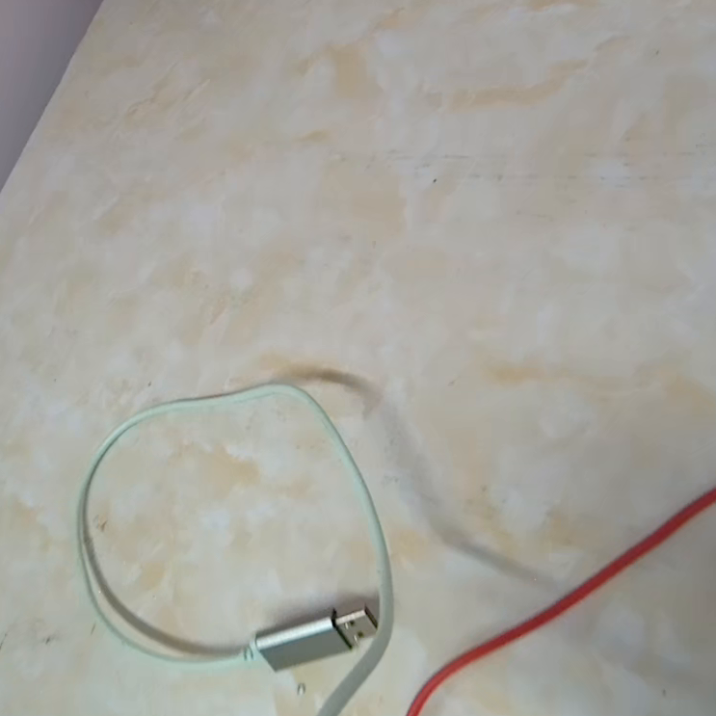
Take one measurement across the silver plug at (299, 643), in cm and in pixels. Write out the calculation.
True size: about 5.0 cm
Edge pixels: (257, 657), (375, 619)
Size in the image = sqrt((375 - 257)^2 + (657 - 619)^2) = 124 px
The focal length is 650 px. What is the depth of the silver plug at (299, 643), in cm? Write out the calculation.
Distance = focal length * true size / size in the image = 650 * 5.0 / 124 = 26.2 cm
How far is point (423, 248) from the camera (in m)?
0.289
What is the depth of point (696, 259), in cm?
22.4
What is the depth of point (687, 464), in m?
0.204
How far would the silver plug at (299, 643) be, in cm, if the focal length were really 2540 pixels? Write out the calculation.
Distance = focal length * true size / size in the image = 2540 * 5.0 / 124 = 102.4 cm
